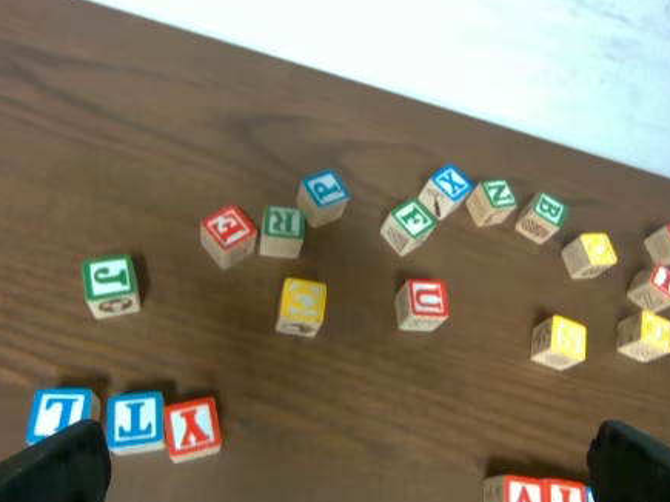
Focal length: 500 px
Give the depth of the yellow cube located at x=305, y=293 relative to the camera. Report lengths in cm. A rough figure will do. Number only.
35
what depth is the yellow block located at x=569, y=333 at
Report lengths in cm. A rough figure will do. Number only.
39
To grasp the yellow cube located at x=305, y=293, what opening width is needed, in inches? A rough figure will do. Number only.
1
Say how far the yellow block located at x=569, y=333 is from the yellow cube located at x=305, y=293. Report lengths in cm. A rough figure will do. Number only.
21
